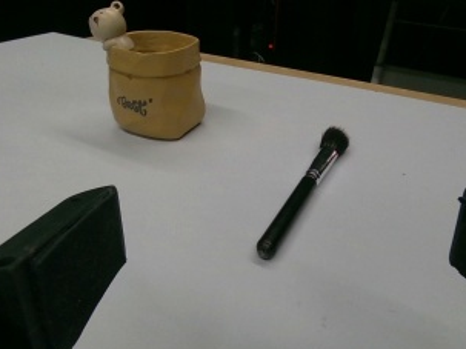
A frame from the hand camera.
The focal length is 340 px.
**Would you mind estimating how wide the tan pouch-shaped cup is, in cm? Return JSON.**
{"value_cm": 7.7}

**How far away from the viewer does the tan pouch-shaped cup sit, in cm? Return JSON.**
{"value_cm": 26.5}

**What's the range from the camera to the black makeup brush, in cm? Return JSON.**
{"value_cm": 21.7}

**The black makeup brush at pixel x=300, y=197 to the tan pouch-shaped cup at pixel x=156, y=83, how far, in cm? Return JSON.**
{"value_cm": 14.8}

